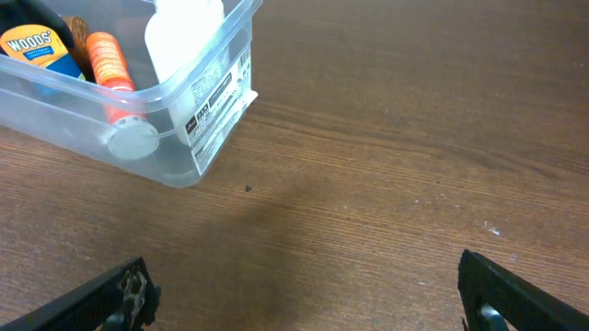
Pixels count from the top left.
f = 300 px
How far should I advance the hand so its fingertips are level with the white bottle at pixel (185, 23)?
About 0.111 m, forward only.

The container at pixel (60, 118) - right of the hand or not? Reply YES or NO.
NO

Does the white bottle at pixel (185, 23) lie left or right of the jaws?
I'm going with left.

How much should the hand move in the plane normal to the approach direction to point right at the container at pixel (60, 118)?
Move the gripper 0.146 m to the left and 0.021 m up.

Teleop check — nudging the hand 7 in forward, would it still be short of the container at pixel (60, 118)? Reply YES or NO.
NO

